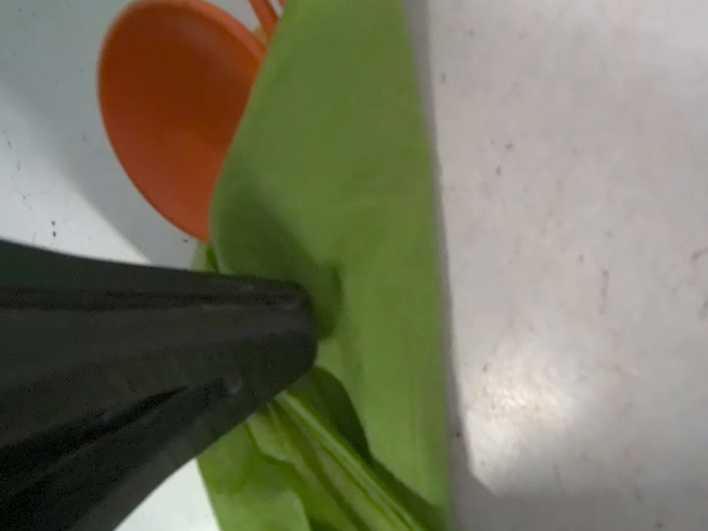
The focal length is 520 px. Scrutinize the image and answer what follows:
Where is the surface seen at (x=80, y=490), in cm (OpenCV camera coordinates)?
(-4.3, 3.5, 9.2)

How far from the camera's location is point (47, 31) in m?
0.163

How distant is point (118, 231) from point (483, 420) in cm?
11.4

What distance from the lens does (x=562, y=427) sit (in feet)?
0.269

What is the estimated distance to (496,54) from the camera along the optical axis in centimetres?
8.0

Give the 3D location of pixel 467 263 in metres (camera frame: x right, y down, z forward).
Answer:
(0.021, 0.000, 0.089)

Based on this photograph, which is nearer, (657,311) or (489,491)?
(657,311)

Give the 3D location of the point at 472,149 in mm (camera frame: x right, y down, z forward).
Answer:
(20, -18, 85)

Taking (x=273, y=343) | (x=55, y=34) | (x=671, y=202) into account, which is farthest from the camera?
(x=55, y=34)

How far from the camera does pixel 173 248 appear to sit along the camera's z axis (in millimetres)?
142

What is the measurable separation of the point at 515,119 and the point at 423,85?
0.018 metres

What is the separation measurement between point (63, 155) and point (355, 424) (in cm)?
12.1

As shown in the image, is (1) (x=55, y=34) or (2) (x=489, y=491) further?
(1) (x=55, y=34)

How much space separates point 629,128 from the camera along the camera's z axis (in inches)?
2.70

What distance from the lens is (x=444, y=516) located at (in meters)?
0.093

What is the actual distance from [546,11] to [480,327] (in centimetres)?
4.9

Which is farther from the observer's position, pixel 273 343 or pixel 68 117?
pixel 68 117

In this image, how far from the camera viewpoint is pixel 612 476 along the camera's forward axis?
7.8 centimetres

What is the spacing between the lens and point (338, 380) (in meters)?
0.102

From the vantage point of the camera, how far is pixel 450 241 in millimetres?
91

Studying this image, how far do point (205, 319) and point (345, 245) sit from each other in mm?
25

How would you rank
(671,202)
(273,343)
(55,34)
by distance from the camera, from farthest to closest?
(55,34)
(273,343)
(671,202)
